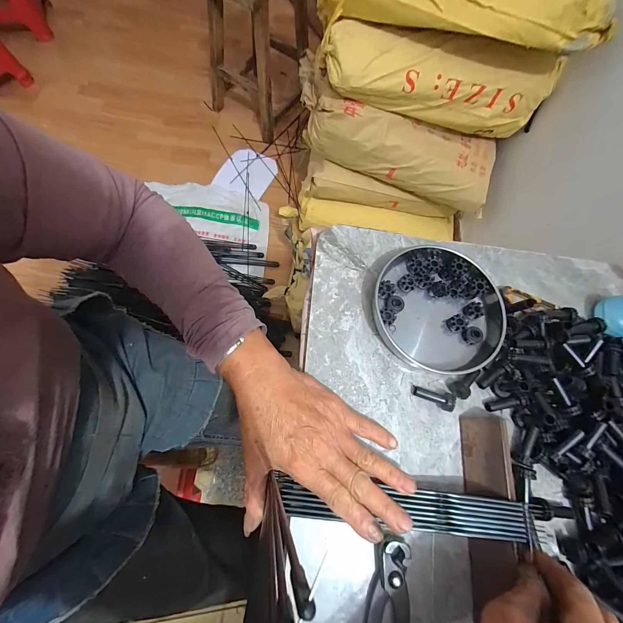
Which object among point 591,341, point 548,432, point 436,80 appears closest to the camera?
point 548,432

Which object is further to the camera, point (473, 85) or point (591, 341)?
point (473, 85)

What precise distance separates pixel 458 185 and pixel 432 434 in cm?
91.2

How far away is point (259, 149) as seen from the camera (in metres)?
1.476

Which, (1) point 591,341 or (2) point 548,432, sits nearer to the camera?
(2) point 548,432

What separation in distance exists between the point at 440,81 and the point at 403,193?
12.98 inches

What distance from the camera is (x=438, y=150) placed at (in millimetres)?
910

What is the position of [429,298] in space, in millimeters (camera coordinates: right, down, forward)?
(140, -15, 348)

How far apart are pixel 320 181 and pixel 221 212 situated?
1.607ft

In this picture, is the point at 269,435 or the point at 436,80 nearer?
the point at 269,435

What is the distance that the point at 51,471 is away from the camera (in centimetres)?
23.7

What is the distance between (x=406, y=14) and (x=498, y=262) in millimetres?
687

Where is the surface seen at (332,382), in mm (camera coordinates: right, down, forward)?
(22, 72, 295)

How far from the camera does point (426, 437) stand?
0.288 meters

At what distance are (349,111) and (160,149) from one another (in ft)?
3.474

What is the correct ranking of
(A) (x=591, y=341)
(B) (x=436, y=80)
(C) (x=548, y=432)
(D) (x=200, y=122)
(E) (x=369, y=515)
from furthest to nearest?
(D) (x=200, y=122) → (B) (x=436, y=80) → (A) (x=591, y=341) → (C) (x=548, y=432) → (E) (x=369, y=515)

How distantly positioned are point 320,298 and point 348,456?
0.158 metres

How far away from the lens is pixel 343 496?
9.39 inches

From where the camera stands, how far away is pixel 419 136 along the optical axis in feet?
2.928

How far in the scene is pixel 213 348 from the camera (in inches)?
10.14

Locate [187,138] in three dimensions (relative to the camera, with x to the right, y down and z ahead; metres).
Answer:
(-0.615, -0.859, 1.452)

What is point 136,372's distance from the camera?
17.46 inches

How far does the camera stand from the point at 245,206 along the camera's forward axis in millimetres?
1289
